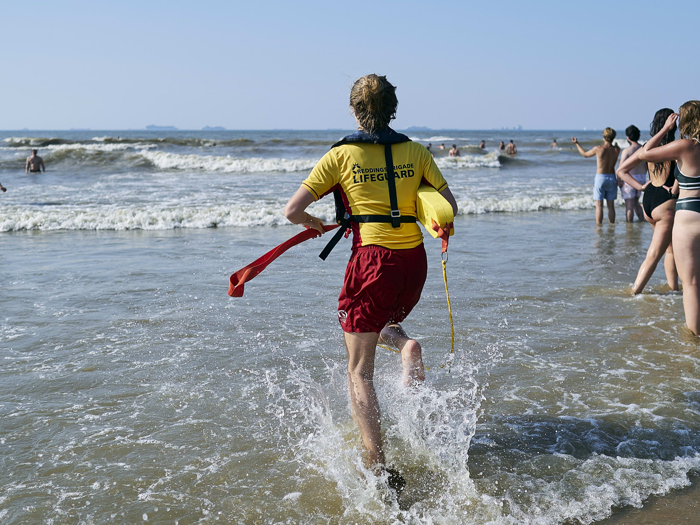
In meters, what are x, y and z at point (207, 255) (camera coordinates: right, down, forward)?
(-2.19, -0.11, 10.52)

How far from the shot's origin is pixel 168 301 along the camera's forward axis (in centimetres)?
754

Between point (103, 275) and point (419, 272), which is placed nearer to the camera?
point (419, 272)

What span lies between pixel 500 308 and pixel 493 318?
42cm

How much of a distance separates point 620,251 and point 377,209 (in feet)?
27.3

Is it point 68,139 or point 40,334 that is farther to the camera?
point 68,139

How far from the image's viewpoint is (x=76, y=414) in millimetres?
4510

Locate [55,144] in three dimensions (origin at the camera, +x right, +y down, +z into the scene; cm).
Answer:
(-1884, -756, 4451)

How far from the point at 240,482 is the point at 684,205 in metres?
4.58

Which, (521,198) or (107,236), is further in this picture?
(521,198)

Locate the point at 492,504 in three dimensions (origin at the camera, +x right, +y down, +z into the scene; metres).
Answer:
(0.70, 1.20, 3.30)

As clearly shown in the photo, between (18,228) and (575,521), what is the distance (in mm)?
12950

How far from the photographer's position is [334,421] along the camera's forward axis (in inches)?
172

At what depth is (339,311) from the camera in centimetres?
351

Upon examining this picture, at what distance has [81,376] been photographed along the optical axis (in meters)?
5.21

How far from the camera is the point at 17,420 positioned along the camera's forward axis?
4.41 meters

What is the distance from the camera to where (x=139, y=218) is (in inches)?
556

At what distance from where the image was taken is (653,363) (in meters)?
5.35

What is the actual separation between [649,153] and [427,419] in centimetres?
354

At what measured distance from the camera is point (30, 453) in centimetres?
396

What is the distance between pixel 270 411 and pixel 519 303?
12.1 ft

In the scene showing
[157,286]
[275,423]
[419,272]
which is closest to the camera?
[419,272]

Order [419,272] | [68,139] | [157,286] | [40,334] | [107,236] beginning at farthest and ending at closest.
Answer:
[68,139] → [107,236] → [157,286] → [40,334] → [419,272]
